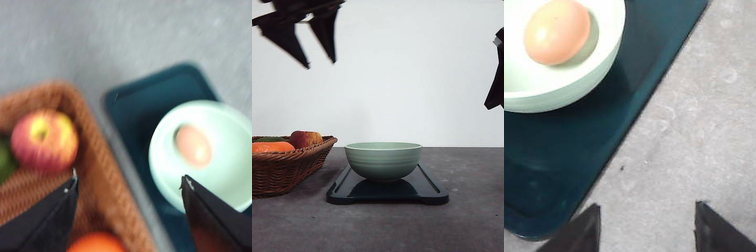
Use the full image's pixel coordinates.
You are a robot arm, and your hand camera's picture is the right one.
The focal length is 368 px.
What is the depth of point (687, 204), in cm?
24.9
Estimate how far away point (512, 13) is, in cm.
29.1
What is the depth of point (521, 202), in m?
0.246
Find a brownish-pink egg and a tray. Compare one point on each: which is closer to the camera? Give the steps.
Brownish-pink egg: pixel (557, 31), depth ≈ 26.6 cm
Tray: pixel (648, 21), depth ≈ 32.2 cm
Depths: 26.6 < 32.2
Closer to the camera: brownish-pink egg
